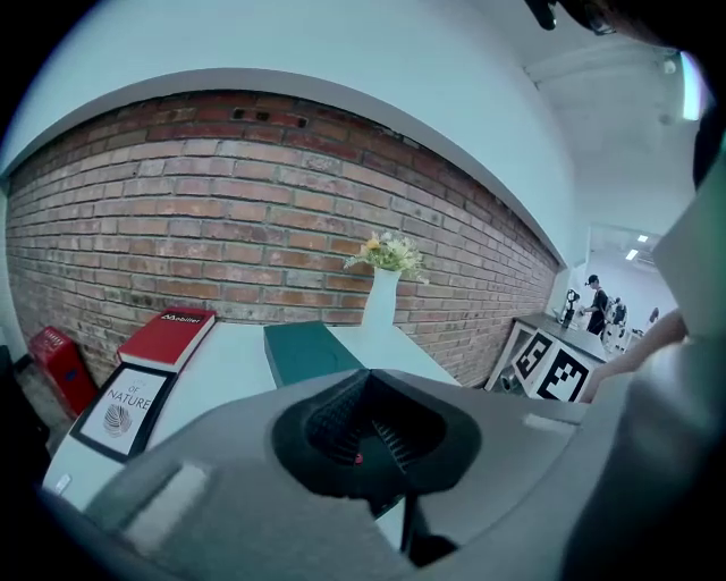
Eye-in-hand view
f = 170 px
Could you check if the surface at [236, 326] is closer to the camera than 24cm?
no
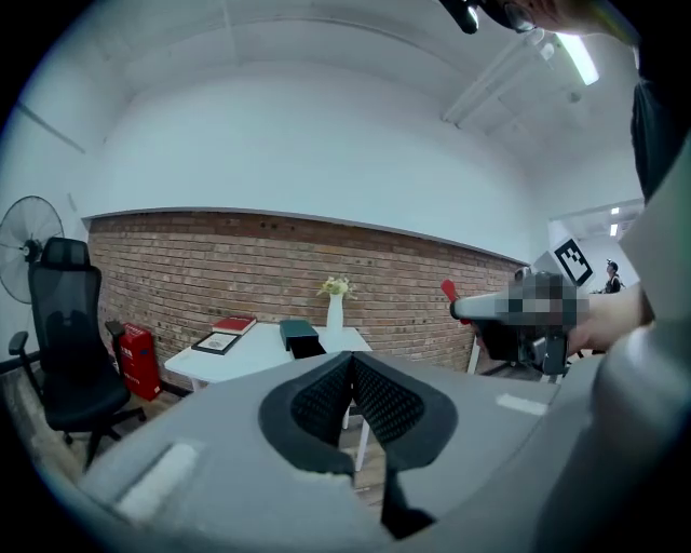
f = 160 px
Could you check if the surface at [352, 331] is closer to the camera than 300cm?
yes
